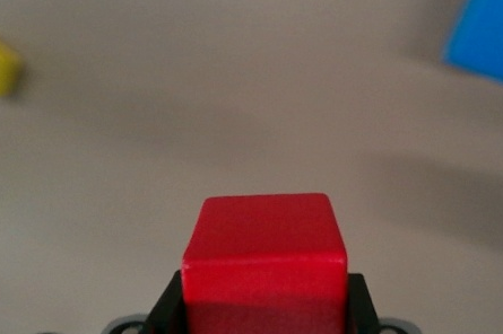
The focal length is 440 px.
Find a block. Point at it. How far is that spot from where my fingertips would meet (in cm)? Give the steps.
Where the fingertips would meet: at (273, 296), depth ≈ 16.4 cm
Block: at (266, 256), depth ≈ 13.1 cm
Ahead = object depth − fingertip depth = 13.1 − 16.4 = -3.3 cm
Right of the fingertips ≈ 0.0 cm
Down from the fingertips ≈ -2.4 cm
Straight-line distance = √(ahead² + right² + down²) = √((-3.3)² + 0.0² + (-2.4)²) = 4.1 cm
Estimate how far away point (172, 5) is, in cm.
34.8
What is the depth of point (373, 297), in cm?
38.6
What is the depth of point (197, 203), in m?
0.406
